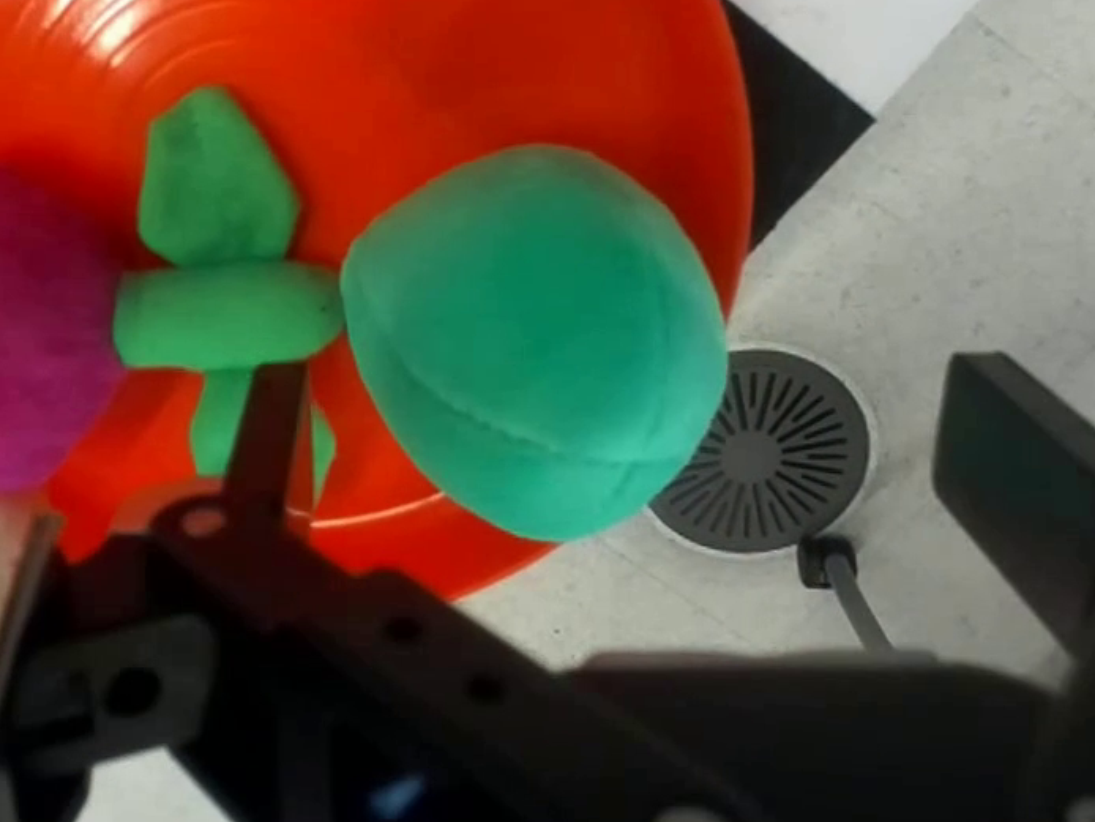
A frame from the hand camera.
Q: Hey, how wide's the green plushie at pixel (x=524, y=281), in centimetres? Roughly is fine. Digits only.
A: 6
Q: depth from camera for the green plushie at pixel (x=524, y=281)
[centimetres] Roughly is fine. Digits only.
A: 18
